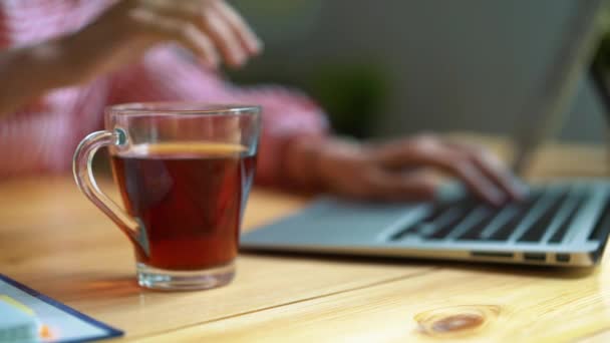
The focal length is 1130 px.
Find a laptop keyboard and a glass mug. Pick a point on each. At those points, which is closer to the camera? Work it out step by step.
Laptop keyboard: pixel (507, 220), depth: about 78.6 cm
Glass mug: pixel (176, 187), depth: about 63.5 cm
Compare the depths: 63.5 < 78.6
Answer: glass mug
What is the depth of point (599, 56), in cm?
108.6
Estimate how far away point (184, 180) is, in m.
0.634
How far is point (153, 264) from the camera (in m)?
0.646
